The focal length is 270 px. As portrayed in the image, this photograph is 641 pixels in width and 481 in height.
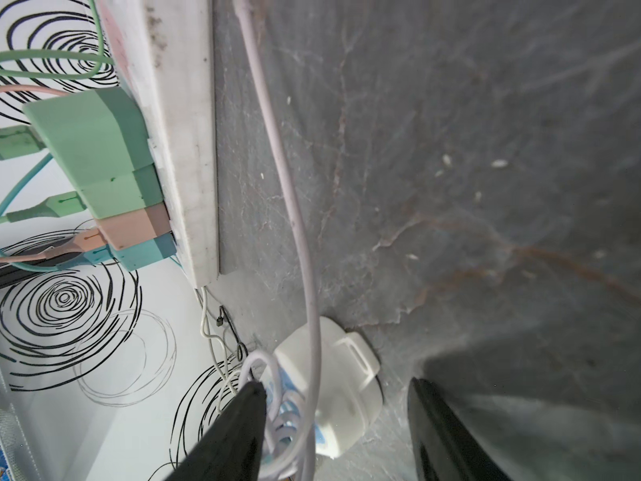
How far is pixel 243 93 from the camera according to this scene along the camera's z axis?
12.1cm

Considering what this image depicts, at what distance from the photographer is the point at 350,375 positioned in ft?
0.372

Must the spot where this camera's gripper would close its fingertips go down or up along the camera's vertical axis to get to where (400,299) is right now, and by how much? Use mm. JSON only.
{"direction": "up", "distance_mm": 32}

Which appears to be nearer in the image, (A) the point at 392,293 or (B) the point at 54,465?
(A) the point at 392,293

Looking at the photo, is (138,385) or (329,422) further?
(138,385)

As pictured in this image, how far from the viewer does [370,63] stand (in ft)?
0.212

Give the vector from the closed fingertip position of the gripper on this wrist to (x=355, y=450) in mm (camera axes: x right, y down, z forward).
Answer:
(18, 80, 83)

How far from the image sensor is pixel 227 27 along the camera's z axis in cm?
11.1

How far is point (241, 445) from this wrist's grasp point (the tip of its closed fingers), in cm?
3.4

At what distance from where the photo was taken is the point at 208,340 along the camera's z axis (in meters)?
0.720

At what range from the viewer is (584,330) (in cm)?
4.9

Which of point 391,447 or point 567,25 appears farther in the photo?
point 391,447

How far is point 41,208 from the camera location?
0.187 meters

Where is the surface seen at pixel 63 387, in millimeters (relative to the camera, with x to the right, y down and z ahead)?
(-544, 292, 607)

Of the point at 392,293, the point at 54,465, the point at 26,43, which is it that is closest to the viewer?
the point at 392,293

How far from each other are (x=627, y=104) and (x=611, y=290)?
28 millimetres

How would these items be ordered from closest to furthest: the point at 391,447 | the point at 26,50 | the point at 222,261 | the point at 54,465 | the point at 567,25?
the point at 567,25 < the point at 391,447 < the point at 222,261 < the point at 26,50 < the point at 54,465

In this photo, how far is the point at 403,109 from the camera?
62 mm

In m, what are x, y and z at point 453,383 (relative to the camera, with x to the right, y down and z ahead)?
(0.042, 0.042, 0.082)

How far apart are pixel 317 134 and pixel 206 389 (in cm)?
75.1

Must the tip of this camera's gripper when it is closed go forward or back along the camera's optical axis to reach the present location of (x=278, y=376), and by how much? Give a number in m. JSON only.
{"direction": "forward", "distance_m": 0.025}

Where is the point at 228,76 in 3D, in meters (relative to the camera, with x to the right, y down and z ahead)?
(-0.042, -0.070, 0.126)

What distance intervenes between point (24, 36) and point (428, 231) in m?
0.552

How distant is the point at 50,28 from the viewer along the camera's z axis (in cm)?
36.5

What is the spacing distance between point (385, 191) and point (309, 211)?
0.145ft

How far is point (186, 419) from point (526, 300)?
0.785 metres
